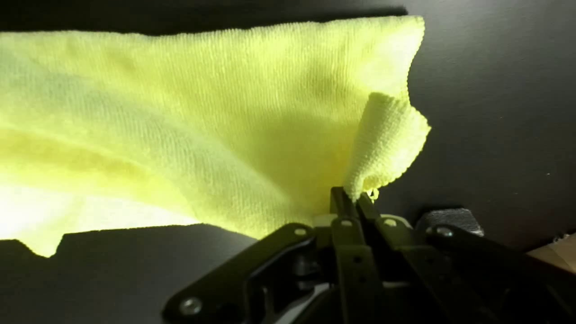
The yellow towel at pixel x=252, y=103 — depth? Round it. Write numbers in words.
nineteen centimetres

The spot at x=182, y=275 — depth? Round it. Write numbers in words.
thirty-two centimetres

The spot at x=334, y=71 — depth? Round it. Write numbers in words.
nineteen centimetres

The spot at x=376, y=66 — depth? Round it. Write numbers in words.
nineteen centimetres

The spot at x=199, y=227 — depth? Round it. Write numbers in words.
twenty-eight centimetres

